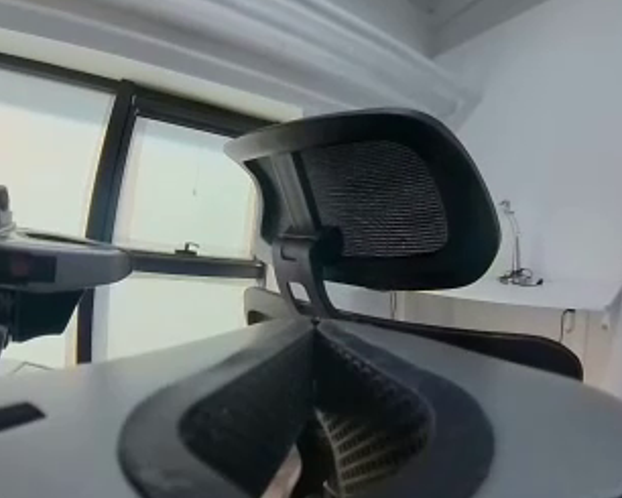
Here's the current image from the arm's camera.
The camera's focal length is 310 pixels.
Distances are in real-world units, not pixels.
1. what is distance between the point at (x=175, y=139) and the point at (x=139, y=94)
~0.31 m
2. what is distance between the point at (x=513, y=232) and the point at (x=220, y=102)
~1.71 m
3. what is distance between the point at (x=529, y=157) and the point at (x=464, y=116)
~0.55 m
